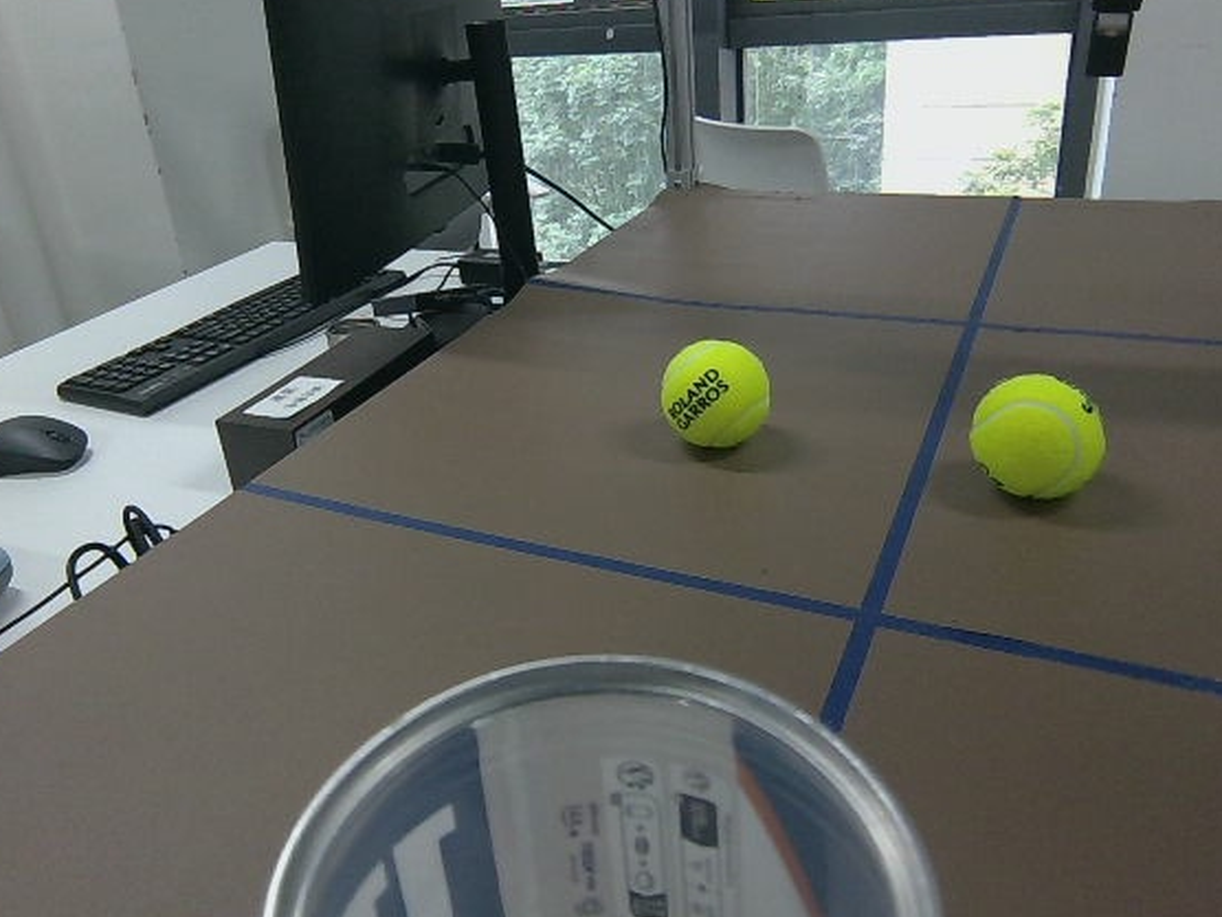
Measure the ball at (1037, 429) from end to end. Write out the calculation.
Actual span ≈ 6.7 cm
Endpoints: (1037, 374), (1037, 498)
Span in pixels = 498 − 374 = 124 px
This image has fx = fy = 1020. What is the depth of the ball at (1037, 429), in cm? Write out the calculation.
Depth = focal length × actual span / span in pixels = 1020 × 6.7 / 124 = 55.1 cm
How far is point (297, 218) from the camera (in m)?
0.86
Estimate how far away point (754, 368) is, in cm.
63.3
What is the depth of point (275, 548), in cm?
59.3
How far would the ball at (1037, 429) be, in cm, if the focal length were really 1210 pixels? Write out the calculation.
Depth = focal length × actual span / span in pixels = 1210 × 6.7 / 124 = 65.4 cm
